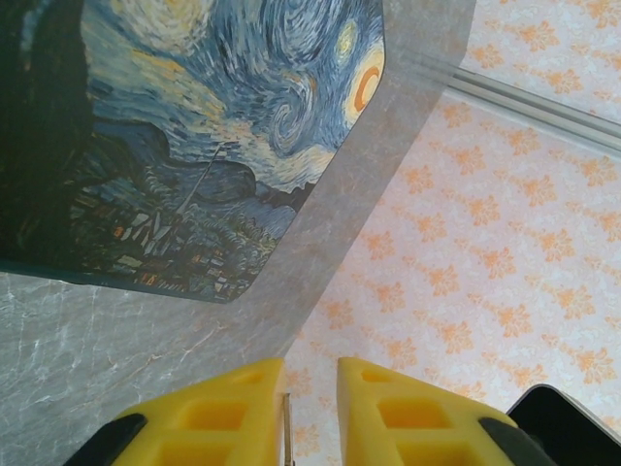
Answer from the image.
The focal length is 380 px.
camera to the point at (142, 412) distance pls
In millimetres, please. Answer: Around 65 millimetres.
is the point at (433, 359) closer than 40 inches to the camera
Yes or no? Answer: yes
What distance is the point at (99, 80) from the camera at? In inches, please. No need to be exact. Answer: About 3 inches from the camera.
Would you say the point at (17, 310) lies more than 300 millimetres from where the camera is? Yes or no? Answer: no
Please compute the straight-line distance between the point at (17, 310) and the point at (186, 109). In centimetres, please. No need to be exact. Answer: About 14 centimetres apart.
